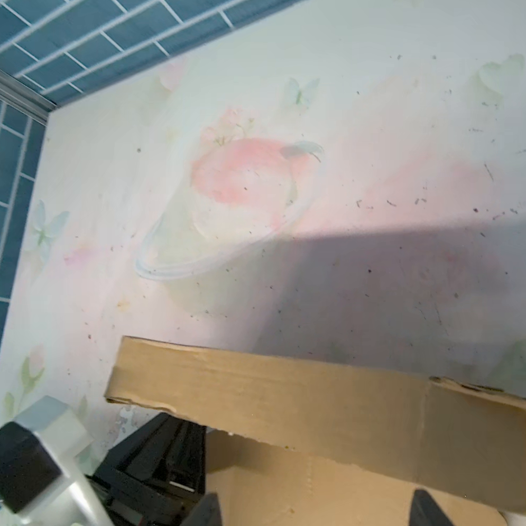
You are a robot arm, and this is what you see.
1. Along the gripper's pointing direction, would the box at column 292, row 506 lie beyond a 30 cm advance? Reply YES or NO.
NO
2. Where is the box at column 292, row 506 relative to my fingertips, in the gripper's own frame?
1.3 cm left, 19.6 cm down, 14.2 cm forward
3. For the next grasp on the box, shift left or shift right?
Left
